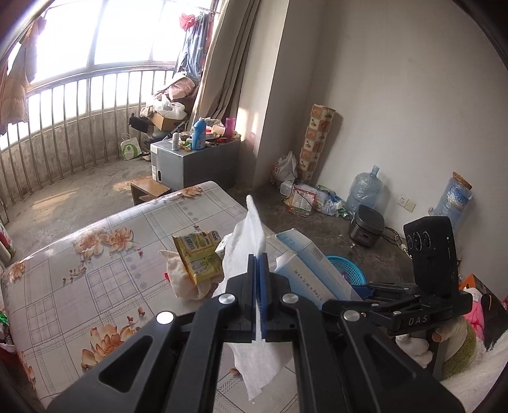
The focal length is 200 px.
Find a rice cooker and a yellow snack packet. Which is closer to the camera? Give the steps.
Rice cooker: at (364, 227), depth: about 119.6 cm
Yellow snack packet: at (198, 254), depth: about 33.4 cm
Depths: 33.4 < 119.6
Closer to the camera: yellow snack packet
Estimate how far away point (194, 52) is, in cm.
137.2
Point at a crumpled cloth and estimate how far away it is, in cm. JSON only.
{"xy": [180, 276], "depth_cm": 30.5}
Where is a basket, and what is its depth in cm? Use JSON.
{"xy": [346, 269], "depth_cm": 83.3}
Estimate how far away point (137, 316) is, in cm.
25.8
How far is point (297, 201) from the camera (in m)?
1.530
